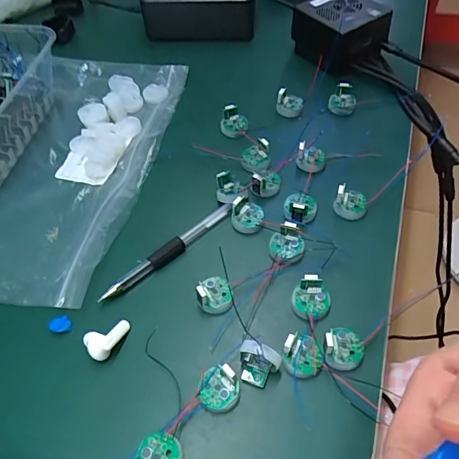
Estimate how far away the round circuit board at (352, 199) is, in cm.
34.3
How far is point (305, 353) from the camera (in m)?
0.26
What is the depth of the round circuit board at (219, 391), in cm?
26.3
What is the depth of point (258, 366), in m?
0.26
